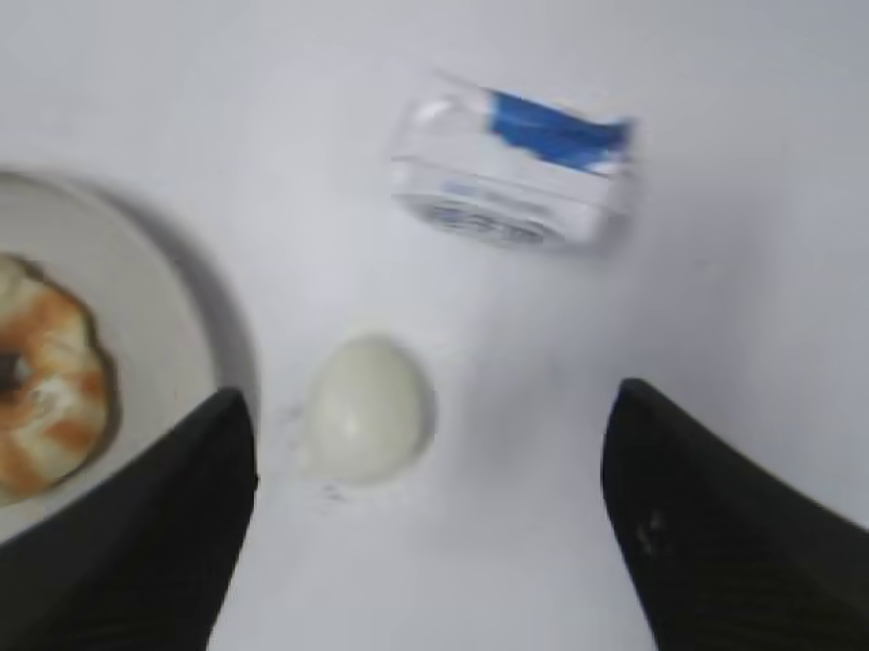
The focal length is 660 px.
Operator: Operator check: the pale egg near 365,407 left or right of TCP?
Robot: left
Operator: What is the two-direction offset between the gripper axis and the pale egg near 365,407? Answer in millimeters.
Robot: 23 mm left; 70 mm down
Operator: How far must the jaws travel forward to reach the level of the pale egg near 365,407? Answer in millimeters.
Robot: 117 mm
